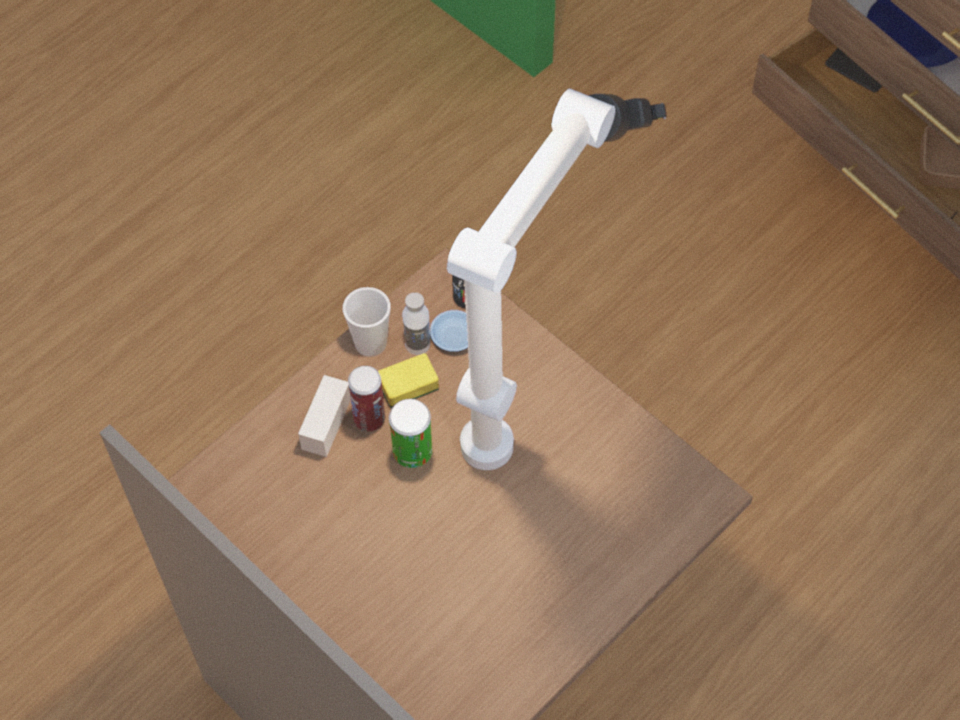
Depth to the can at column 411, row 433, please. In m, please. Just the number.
2.66
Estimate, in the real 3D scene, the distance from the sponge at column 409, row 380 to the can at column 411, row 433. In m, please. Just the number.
0.17
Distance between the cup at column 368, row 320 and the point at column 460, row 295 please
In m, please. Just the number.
0.16
